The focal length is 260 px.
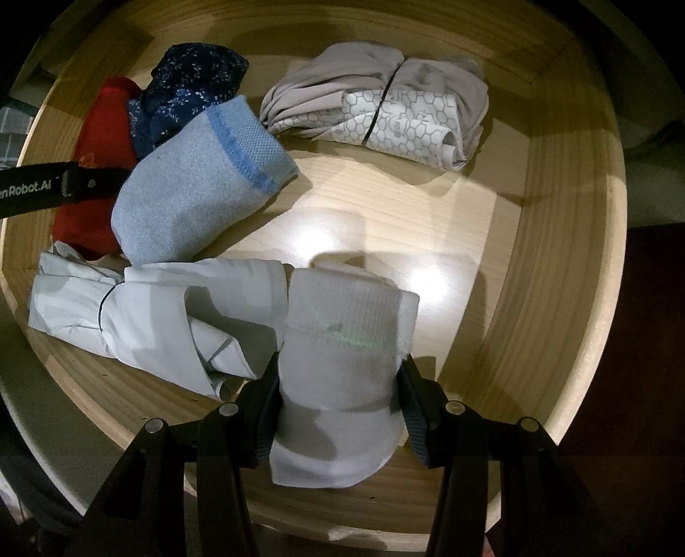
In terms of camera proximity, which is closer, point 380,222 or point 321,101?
point 321,101

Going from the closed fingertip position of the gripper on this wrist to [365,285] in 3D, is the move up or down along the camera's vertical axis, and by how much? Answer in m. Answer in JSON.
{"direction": "up", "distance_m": 0.038}

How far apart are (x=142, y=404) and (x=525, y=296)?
187 millimetres

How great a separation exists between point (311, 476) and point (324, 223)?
11.4 cm

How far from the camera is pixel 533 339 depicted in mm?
89

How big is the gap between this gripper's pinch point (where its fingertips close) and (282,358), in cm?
4.6

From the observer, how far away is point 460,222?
0.126 m

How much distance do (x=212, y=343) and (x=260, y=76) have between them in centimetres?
16.2

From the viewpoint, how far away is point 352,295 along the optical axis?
3.59 inches

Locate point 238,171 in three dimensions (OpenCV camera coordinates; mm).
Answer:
(-39, -45, 88)

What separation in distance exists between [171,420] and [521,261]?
0.605 ft

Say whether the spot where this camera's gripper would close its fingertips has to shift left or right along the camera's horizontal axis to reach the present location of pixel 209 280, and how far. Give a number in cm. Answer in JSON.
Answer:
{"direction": "left", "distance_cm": 5.6}

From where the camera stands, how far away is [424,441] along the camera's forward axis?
6.6 cm

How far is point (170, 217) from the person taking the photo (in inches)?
3.64

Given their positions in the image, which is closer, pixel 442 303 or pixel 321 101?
pixel 321 101

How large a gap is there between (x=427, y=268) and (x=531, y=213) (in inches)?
2.70

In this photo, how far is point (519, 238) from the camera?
120 mm

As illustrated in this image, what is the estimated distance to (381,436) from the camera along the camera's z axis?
0.088m

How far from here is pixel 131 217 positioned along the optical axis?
9.1 cm

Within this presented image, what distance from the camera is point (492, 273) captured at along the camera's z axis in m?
0.127

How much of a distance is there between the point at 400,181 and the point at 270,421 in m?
0.123

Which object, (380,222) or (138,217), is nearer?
(138,217)

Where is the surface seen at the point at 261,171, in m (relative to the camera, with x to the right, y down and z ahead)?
(-0.031, -0.046, 0.092)

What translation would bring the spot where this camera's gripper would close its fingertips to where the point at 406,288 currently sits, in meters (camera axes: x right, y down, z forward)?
(0.031, -0.038, 0.001)

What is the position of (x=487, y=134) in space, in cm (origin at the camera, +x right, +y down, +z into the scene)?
(8.7, -9.3, 12.0)
